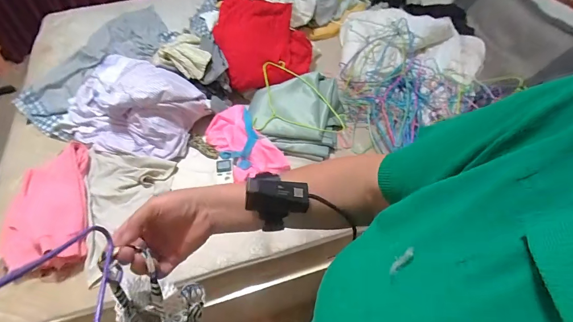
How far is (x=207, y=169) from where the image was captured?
1.111m

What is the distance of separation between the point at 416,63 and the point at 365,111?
0.318 metres

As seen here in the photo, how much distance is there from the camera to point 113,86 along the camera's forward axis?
3.942 ft

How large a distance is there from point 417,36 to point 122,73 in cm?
124.5

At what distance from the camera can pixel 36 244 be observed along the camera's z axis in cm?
85.1

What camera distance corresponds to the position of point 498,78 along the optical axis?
1.307 meters

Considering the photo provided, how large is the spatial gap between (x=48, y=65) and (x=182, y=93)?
3.576ft

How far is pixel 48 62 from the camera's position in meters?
1.655

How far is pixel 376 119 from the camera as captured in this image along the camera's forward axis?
1290mm

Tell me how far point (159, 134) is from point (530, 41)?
1423 millimetres

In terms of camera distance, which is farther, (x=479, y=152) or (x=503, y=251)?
(x=479, y=152)

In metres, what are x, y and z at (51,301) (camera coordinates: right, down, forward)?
(-0.630, 0.375, 0.832)

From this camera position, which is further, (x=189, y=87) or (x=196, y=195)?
(x=189, y=87)

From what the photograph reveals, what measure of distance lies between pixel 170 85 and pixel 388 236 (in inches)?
40.52

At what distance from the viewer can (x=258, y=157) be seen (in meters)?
1.116

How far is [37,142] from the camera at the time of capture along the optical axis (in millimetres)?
1173

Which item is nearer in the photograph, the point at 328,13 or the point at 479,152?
the point at 479,152

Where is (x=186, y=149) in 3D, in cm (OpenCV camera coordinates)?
(-37.3, -4.2, 118.3)

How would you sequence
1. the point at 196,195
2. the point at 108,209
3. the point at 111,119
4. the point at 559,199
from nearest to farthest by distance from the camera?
the point at 559,199, the point at 196,195, the point at 108,209, the point at 111,119

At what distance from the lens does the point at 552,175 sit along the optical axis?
17.9 centimetres

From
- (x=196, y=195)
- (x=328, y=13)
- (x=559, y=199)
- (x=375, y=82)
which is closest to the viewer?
(x=559, y=199)

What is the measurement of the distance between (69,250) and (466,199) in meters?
0.981

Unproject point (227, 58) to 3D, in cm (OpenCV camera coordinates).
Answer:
(-23.8, -41.1, 129.3)
